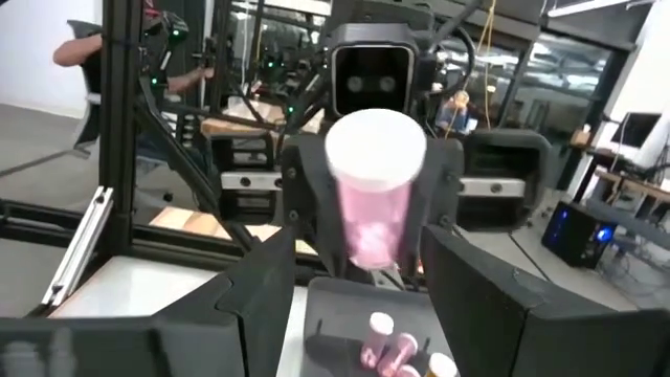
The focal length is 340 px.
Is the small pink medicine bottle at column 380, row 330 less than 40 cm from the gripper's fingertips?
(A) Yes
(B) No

(A) Yes

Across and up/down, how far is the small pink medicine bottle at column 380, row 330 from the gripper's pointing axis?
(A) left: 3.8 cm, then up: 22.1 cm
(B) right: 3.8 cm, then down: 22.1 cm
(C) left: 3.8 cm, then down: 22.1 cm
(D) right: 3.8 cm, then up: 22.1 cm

(B) right: 3.8 cm, then down: 22.1 cm

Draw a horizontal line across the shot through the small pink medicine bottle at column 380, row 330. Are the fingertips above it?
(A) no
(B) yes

(B) yes

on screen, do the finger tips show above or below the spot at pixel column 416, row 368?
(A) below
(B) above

(B) above

